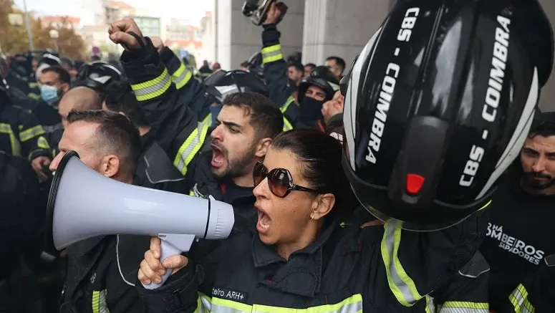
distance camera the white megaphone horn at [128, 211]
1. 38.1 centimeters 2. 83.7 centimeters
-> 2
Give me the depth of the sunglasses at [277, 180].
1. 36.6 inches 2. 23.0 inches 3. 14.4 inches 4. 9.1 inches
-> 1
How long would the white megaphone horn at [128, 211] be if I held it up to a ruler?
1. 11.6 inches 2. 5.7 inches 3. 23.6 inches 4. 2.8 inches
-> 1
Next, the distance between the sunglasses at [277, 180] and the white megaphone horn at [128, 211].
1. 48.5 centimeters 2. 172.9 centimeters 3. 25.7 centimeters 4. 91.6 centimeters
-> 3
